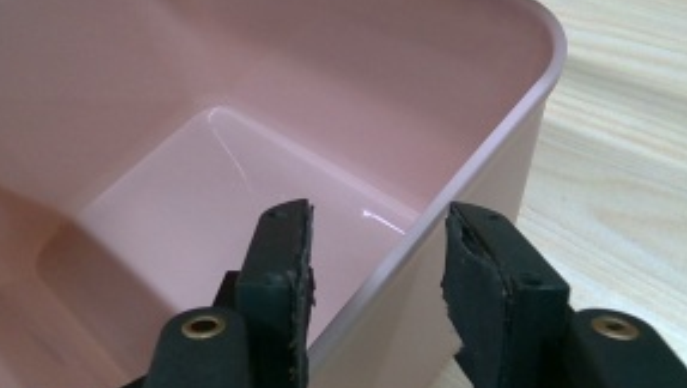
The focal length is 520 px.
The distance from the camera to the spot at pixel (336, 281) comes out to 24.0 centimeters.
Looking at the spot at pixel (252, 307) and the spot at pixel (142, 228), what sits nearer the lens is the spot at pixel (252, 307).
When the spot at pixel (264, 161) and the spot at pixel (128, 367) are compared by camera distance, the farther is the spot at pixel (264, 161).
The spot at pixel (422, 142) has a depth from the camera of 22.2 centimeters.
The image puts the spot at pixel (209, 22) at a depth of 27.0 centimeters.
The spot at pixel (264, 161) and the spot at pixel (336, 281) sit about 8.6 centimeters from each other.
